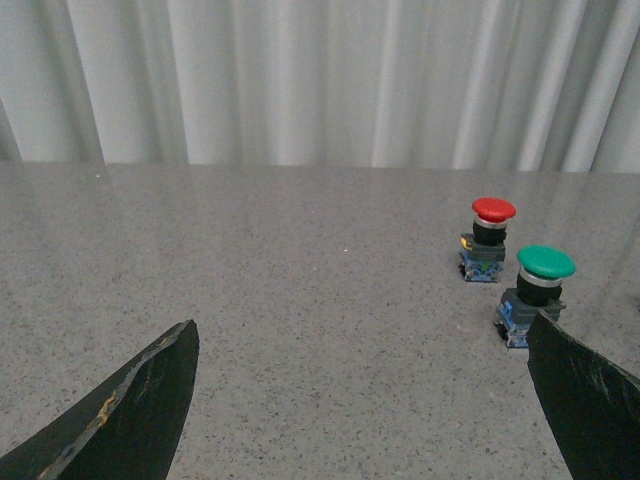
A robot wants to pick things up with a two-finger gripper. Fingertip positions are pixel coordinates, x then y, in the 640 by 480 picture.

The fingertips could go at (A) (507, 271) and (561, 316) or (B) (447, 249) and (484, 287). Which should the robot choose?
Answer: A

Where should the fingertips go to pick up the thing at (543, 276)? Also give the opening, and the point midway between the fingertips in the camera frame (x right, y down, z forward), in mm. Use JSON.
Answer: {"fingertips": [[494, 278], [580, 304]], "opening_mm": 60, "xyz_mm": [162, 34, 297]}

